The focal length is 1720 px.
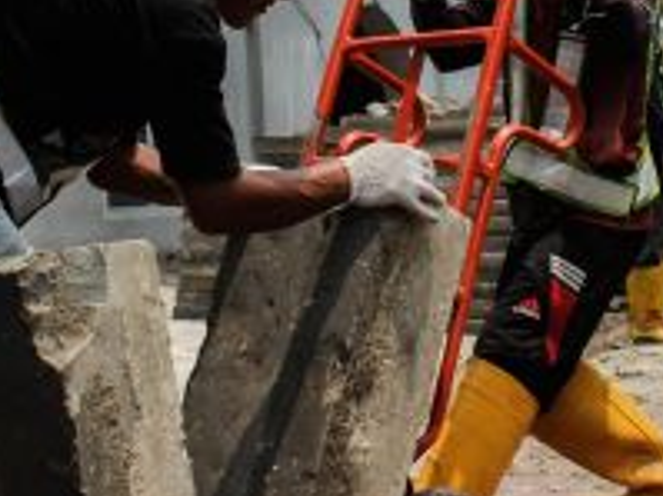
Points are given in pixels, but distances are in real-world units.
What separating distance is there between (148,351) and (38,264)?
8.5 inches

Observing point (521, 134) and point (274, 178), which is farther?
point (521, 134)

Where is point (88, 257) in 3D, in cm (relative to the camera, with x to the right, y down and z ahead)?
(-35, 1, 252)

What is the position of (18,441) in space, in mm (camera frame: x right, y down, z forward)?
(-457, 283, 2548)

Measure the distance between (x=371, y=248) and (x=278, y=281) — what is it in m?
0.26

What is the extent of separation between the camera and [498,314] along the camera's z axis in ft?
13.8

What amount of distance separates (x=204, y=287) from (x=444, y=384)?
21.6ft

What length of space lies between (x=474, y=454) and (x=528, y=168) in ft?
2.46

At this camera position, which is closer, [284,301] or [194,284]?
[284,301]

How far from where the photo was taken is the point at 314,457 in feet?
11.2

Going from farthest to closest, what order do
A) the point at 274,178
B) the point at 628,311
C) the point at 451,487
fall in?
the point at 628,311, the point at 451,487, the point at 274,178

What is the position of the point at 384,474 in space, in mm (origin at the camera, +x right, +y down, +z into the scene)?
(108, 452, 3436)

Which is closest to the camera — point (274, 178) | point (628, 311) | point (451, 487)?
point (274, 178)

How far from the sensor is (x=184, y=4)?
2898mm

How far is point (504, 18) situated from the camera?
3976 mm

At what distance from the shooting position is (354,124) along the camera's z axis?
38.0ft

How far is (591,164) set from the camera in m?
4.29

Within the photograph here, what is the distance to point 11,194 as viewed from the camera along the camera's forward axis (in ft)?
10.2

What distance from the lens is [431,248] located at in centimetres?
347

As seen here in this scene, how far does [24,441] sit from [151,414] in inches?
7.5

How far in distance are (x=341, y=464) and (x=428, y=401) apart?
26 centimetres

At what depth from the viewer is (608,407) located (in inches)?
180
